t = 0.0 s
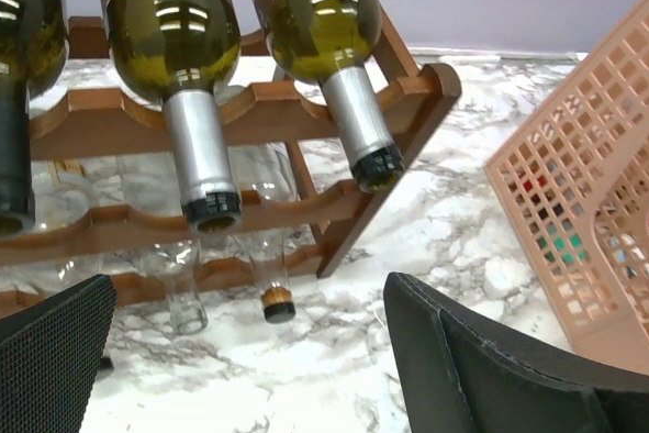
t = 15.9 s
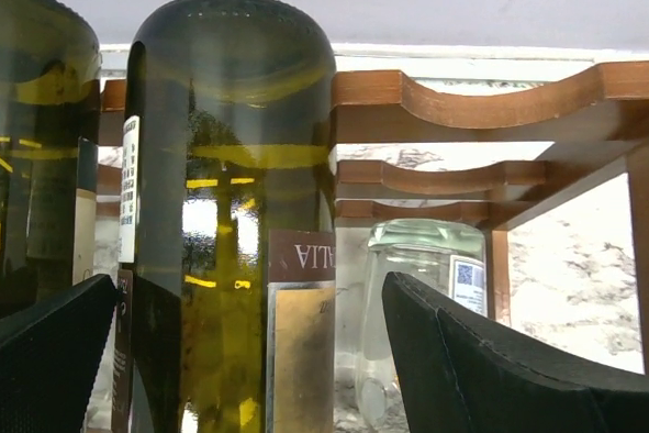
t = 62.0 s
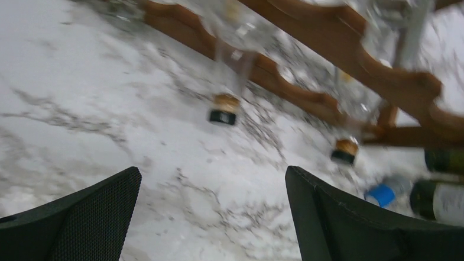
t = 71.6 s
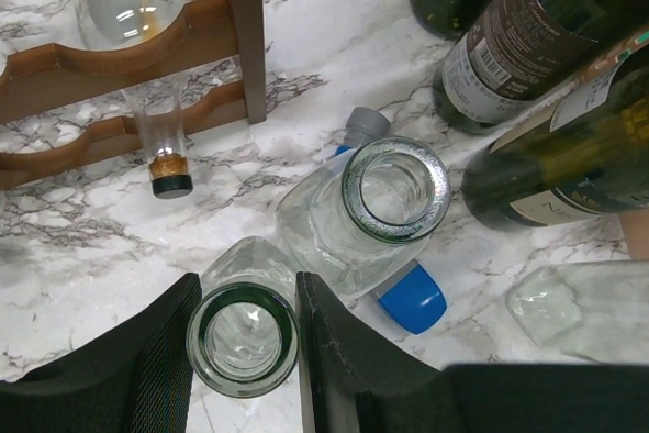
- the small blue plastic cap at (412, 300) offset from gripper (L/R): right by 11.3 cm
